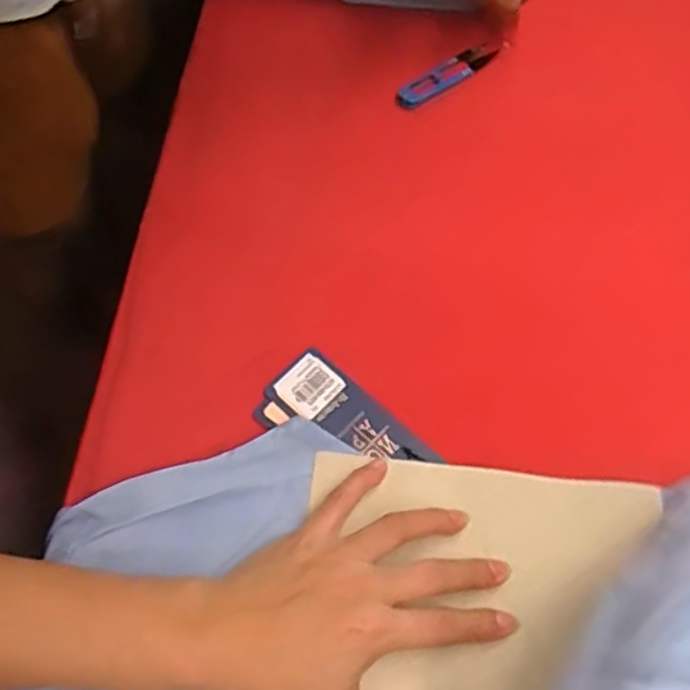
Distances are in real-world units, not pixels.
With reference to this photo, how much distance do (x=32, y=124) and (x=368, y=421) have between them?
419 millimetres

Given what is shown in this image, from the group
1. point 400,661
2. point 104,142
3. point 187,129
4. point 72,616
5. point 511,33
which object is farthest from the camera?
point 104,142

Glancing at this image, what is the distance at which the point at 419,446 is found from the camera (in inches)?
17.53

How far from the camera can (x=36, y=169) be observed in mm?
688

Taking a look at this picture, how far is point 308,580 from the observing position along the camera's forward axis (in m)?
0.37

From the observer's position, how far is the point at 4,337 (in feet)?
4.22

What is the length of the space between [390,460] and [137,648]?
170 mm

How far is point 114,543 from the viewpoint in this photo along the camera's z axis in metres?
0.39

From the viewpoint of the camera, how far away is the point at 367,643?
35.6cm

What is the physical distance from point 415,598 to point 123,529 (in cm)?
15.9

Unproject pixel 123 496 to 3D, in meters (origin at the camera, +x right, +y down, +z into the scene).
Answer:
(-0.122, 0.083, 0.402)

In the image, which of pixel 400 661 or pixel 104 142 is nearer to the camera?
pixel 400 661

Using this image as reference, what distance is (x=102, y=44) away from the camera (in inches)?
30.51

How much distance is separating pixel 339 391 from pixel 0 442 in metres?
1.09

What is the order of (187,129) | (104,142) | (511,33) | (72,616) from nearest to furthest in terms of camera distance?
1. (72,616)
2. (187,129)
3. (511,33)
4. (104,142)

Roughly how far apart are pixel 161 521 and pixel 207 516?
0.97 inches

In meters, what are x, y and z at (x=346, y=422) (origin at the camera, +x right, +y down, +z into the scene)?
(0.001, 0.047, 0.446)

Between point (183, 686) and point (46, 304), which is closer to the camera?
point (183, 686)

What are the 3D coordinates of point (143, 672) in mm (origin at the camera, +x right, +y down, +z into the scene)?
(-92, 150, 335)

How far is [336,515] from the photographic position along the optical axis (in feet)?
1.31

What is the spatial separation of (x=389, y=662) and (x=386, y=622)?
0.04 metres

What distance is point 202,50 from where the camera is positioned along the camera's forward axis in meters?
0.58

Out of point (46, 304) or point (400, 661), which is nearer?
point (400, 661)
